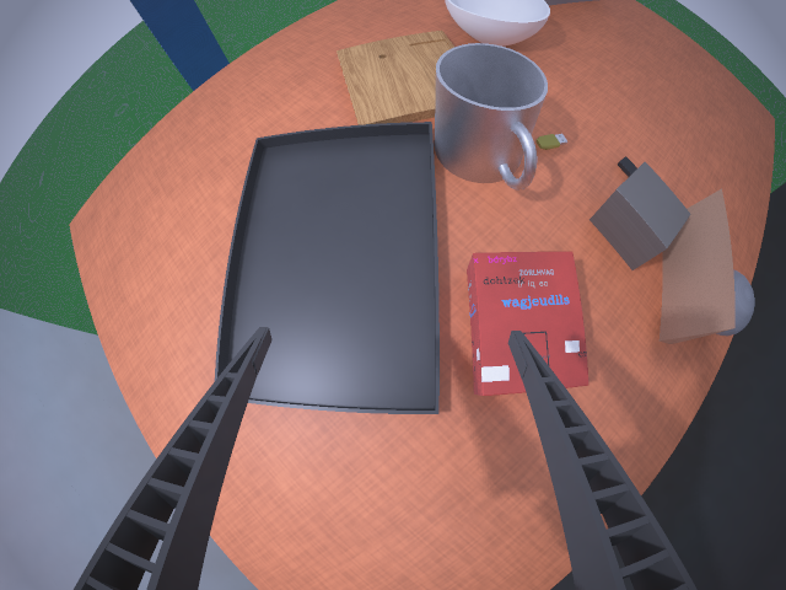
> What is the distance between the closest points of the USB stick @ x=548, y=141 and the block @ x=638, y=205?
7.6 centimetres.
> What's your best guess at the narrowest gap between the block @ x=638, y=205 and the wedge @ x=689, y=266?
0.6 centimetres.
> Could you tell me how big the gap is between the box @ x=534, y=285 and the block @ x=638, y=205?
6.7 centimetres.
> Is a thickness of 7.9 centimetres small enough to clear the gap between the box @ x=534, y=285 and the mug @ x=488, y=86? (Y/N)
N.
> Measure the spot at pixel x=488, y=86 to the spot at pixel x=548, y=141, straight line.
8.6 centimetres.
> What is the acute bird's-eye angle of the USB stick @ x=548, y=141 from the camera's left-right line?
18°.
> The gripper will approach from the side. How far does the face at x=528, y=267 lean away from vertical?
90°.
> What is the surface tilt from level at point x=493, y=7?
52°.
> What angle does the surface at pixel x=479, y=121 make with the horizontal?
90°.
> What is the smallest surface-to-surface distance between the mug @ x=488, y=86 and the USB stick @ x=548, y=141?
1.9 centimetres.
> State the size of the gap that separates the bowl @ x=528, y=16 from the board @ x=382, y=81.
2.3 centimetres.
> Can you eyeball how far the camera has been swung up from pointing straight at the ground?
16°.
